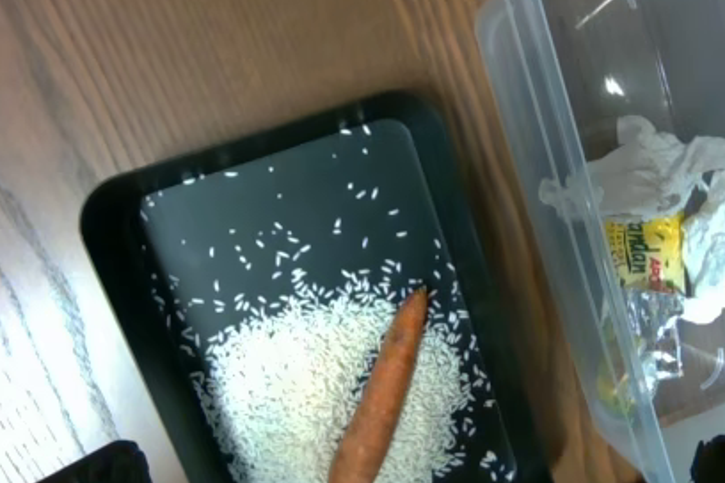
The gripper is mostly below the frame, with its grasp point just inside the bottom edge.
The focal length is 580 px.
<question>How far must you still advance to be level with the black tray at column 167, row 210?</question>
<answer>around 22.7 cm</answer>
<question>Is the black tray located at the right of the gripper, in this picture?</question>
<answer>no</answer>
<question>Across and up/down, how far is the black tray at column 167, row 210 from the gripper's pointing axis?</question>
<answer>13.7 cm left, 4.0 cm down</answer>
